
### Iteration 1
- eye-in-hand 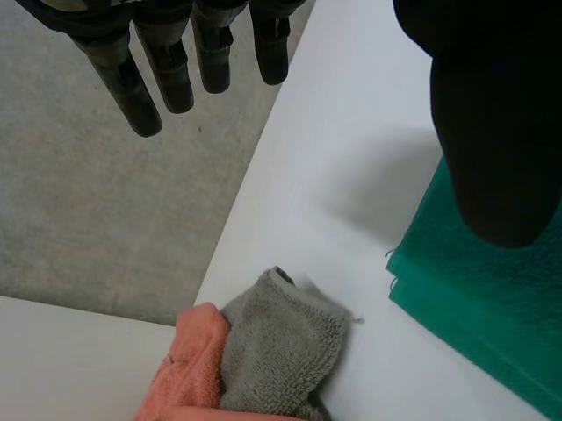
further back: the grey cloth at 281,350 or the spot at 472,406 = grey cloth at 281,350
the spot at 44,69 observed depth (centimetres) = 47.8

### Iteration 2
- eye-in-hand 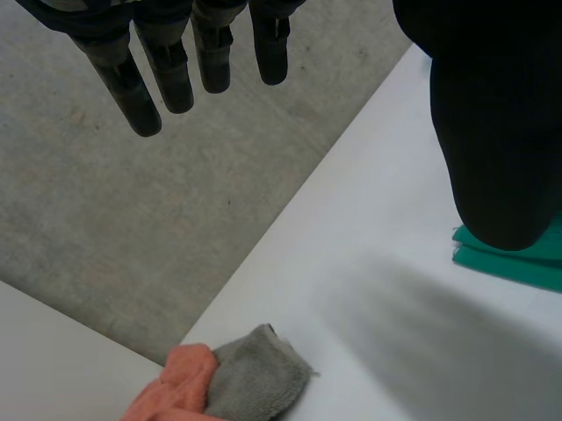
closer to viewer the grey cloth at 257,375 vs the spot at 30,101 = grey cloth at 257,375
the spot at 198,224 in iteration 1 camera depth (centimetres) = 61.4
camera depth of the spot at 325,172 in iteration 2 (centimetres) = 66.9

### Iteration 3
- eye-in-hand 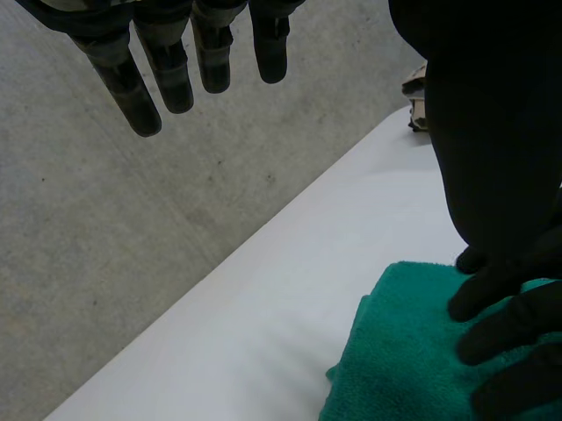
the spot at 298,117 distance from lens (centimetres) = 81.0
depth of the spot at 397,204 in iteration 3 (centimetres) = 49.5
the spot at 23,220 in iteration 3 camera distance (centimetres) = 55.5
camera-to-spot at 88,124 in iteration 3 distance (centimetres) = 59.8
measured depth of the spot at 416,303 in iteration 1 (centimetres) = 18.6
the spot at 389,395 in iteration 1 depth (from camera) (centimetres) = 18.8
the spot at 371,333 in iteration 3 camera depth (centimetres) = 25.5
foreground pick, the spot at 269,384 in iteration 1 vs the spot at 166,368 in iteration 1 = spot at 269,384 in iteration 1
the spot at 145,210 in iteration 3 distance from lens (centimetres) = 64.9
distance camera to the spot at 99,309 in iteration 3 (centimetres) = 61.3
